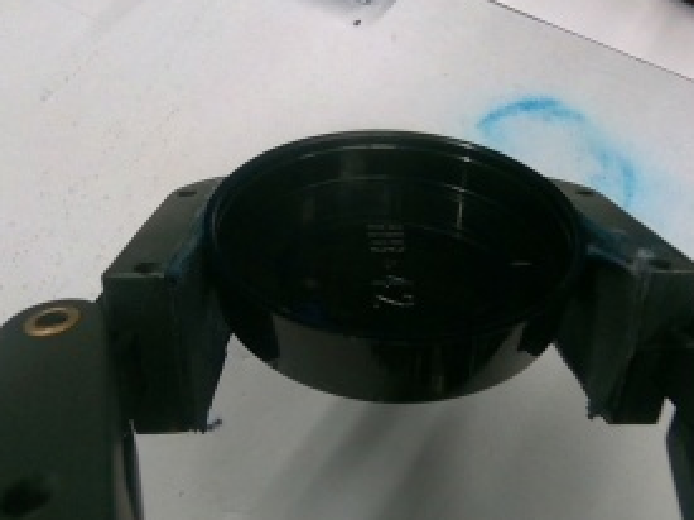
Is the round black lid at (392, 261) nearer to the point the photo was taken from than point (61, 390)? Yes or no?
no
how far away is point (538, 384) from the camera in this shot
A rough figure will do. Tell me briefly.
Depth: 127 mm.
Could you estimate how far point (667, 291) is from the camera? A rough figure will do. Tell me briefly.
72 mm from the camera.
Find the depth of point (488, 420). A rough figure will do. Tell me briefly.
Roughly 126 mm.
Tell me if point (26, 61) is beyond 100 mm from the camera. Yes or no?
yes
